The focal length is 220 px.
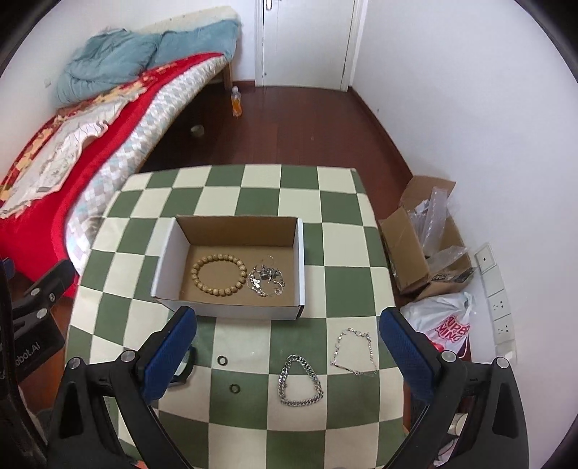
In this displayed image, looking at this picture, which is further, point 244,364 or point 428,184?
point 428,184

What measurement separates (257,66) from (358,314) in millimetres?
2317

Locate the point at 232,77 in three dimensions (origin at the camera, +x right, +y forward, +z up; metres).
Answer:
(-0.559, 1.732, 1.698)

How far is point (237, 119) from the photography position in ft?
4.659

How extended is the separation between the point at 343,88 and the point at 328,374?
2491 millimetres

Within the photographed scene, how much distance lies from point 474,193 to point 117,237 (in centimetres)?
110.4

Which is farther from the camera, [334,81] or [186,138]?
[334,81]

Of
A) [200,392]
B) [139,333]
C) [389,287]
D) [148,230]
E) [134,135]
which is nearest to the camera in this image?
[200,392]

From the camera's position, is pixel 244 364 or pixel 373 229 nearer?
pixel 244 364

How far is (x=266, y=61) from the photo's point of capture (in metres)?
1.606

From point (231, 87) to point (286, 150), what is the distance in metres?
1.310

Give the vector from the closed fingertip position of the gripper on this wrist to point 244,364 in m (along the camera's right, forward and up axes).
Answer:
(-0.057, 0.130, -0.121)

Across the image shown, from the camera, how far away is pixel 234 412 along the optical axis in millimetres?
222

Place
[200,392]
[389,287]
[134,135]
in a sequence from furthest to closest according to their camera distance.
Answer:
[134,135] > [389,287] > [200,392]

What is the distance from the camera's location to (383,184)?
1125 millimetres

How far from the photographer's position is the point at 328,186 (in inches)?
17.05

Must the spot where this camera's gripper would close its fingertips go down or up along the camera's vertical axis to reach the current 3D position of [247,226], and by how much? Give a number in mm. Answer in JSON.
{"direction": "up", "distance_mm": 63}

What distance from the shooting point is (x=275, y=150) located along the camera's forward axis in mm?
1212

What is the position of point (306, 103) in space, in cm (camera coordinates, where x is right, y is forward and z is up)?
(16.4, 161.9, 120.9)

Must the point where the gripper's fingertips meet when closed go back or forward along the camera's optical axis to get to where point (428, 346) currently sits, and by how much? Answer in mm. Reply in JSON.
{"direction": "back", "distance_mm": 62}

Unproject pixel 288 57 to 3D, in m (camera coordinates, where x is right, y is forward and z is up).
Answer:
(0.015, 1.571, 1.811)

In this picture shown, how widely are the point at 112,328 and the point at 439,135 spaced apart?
130.3cm

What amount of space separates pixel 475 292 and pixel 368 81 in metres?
1.783

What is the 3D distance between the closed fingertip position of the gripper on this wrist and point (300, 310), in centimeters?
13.2

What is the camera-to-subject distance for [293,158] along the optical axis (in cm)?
117.9

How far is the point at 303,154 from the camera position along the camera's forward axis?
3.950 ft

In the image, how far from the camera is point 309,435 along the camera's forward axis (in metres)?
0.209
